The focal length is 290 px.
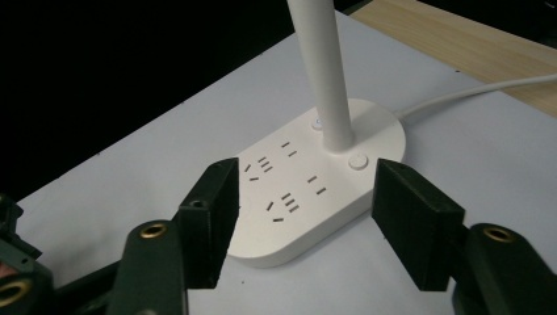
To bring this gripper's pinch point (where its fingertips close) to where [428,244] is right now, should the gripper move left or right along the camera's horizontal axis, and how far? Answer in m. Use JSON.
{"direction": "right", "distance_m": 0.030}

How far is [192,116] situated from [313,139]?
18.8cm

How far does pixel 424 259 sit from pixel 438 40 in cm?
35.7

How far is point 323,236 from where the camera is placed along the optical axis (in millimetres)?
218

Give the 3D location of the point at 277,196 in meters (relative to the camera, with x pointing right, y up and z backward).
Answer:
(0.000, -0.031, -0.225)

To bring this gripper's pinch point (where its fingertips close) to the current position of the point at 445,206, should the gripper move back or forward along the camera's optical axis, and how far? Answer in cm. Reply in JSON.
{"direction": "back", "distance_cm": 4.1}

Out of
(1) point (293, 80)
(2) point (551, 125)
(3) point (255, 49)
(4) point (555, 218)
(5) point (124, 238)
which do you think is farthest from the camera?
(3) point (255, 49)

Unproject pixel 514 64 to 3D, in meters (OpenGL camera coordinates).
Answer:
(0.245, 0.096, -0.294)

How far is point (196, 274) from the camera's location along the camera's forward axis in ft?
0.246

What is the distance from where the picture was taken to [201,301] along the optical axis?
226 millimetres

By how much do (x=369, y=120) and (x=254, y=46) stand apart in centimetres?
26.3

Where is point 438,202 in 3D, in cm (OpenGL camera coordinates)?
(4.1, -1.2, -7.3)

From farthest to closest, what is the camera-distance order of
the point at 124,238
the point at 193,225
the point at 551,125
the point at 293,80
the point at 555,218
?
the point at 293,80
the point at 124,238
the point at 551,125
the point at 555,218
the point at 193,225

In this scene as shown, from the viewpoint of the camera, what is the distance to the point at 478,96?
258 millimetres

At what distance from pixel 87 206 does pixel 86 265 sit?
0.250 ft

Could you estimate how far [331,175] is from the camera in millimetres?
221

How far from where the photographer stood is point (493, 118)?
0.241 metres

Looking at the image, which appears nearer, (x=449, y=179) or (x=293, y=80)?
(x=449, y=179)

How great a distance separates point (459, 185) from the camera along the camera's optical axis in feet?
0.715

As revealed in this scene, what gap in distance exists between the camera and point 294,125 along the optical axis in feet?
0.857

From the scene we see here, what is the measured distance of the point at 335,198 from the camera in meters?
0.210

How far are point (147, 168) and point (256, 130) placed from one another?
13.7 centimetres

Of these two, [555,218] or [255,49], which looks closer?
[555,218]

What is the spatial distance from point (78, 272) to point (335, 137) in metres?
0.278

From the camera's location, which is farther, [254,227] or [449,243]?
[254,227]

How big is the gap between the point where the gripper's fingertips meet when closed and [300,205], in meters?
0.106

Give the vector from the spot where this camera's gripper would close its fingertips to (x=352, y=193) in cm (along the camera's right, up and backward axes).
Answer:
(4.5, -2.0, -9.6)
